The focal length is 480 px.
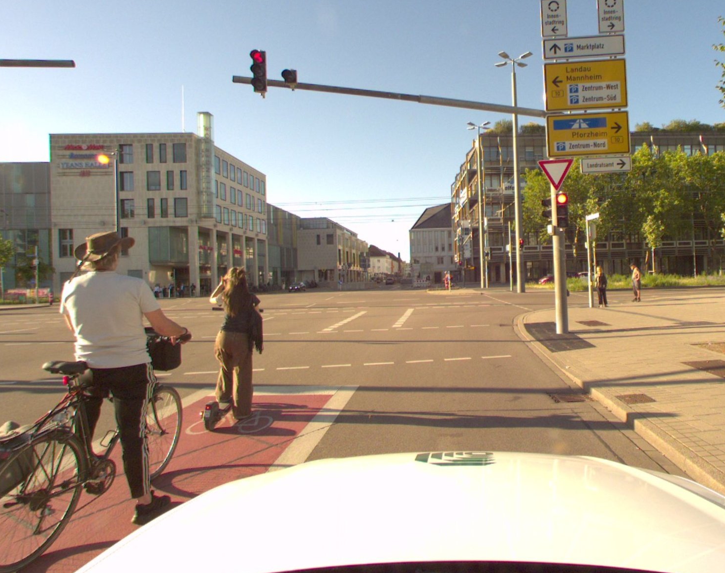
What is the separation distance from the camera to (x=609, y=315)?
13533 mm

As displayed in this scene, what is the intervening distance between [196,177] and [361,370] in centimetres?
6521

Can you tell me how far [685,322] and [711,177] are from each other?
5298 centimetres

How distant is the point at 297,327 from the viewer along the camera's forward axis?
14461 mm

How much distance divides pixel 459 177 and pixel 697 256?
38.0 meters

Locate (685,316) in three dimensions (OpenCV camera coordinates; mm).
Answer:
(9094, 858, 12125)

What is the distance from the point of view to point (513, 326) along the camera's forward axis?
1263 centimetres

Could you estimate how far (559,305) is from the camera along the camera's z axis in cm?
1907

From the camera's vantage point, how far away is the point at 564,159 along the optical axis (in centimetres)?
1046

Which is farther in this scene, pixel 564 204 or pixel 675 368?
pixel 564 204

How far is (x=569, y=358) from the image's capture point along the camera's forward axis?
7648 millimetres

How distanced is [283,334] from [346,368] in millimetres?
5203

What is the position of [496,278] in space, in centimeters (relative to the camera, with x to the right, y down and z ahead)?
(2103, -123, 7201)

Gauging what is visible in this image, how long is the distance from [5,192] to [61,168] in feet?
24.6

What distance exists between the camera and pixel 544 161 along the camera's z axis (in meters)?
10.6

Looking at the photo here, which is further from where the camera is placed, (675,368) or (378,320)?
(378,320)

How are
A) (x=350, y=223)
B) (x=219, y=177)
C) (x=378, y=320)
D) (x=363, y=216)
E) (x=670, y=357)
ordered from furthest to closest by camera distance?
(x=219, y=177)
(x=350, y=223)
(x=363, y=216)
(x=378, y=320)
(x=670, y=357)

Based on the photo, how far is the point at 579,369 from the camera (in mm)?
6733

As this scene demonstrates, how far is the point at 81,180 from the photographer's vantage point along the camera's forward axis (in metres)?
67.6

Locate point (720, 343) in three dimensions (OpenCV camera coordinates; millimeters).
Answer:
(6521, 1041, 7732)

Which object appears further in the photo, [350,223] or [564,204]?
[564,204]

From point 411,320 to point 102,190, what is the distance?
6363 centimetres

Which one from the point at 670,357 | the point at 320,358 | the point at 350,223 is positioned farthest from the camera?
the point at 350,223
